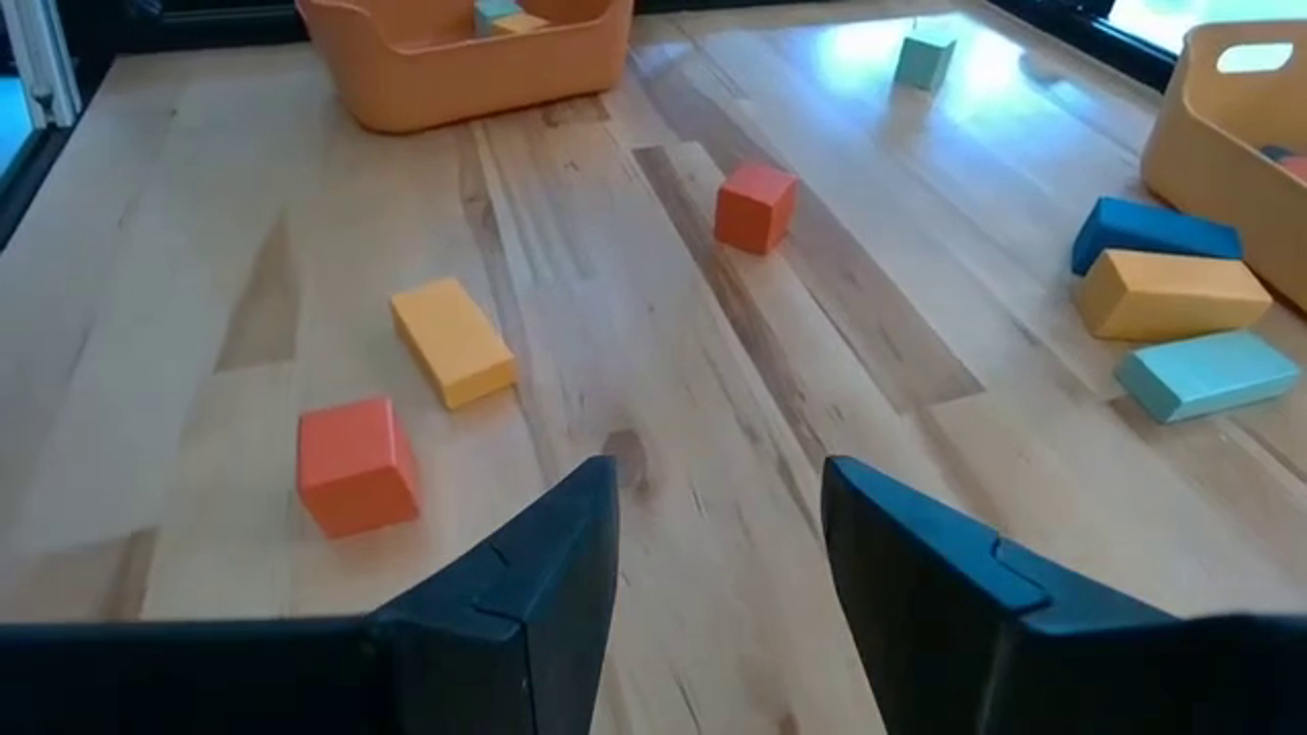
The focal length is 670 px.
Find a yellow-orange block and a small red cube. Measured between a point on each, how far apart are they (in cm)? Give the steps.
Yellow-orange block: pixel (452, 341), depth ≈ 26.1 cm
Small red cube: pixel (756, 209), depth ≈ 31.6 cm
Offset across the image ≈ 14.3 cm
Depth offset = 31.6 - 26.1 = 5.5 cm
Straight-line distance = √(offset across the image² + depth offset²) = √(14.3² + 5.5²) = 15.3 cm
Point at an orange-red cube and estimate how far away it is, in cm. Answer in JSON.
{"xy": [360, 464], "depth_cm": 20.1}
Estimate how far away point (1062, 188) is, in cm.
39.0
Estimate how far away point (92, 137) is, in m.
0.390
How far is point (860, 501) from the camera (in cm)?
8.8
